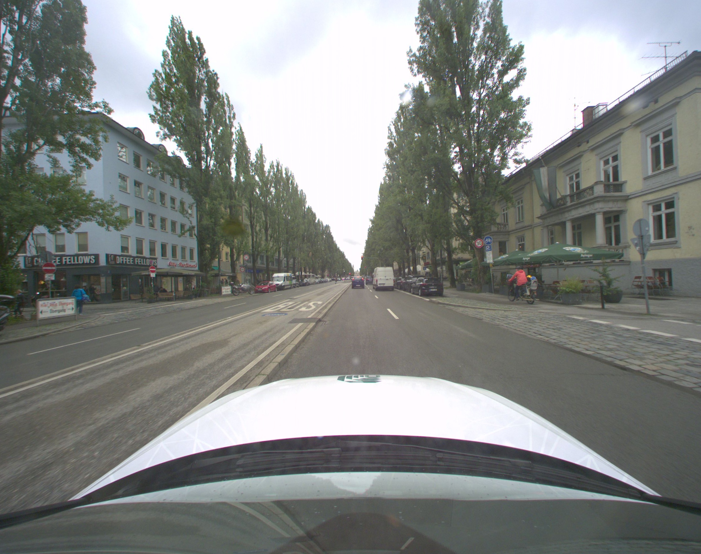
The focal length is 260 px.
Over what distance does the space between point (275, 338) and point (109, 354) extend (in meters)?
3.55

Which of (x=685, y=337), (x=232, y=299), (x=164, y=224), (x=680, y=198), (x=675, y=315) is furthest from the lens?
(x=164, y=224)

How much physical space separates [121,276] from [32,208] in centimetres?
2240

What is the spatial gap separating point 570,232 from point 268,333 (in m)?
20.7

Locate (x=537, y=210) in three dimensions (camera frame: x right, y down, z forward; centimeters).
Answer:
(1628, -575, 2342)

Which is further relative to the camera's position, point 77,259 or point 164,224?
point 164,224

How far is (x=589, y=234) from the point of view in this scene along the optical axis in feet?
59.8

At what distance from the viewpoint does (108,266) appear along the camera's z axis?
922 inches

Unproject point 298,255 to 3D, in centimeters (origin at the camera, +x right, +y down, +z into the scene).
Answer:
(-1366, -469, 6247)

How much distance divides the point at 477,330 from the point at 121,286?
36.7 meters

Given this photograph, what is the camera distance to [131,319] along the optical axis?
12.3 m

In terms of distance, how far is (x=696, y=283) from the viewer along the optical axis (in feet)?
40.8

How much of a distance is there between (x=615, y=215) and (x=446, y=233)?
35.8ft

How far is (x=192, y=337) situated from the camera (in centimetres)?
661

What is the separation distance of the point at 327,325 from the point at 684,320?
32.8 feet

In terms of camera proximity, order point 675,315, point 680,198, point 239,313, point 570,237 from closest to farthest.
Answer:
1. point 675,315
2. point 239,313
3. point 680,198
4. point 570,237

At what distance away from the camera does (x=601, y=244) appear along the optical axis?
50.9ft

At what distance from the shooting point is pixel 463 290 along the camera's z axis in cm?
2219

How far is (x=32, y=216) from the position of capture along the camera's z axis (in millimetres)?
10751

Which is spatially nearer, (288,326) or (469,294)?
(288,326)

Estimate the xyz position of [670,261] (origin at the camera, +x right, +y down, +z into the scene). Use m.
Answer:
(16.13, -0.70, 13.44)

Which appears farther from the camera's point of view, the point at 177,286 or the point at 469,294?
the point at 177,286

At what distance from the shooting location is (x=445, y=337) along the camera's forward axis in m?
6.52
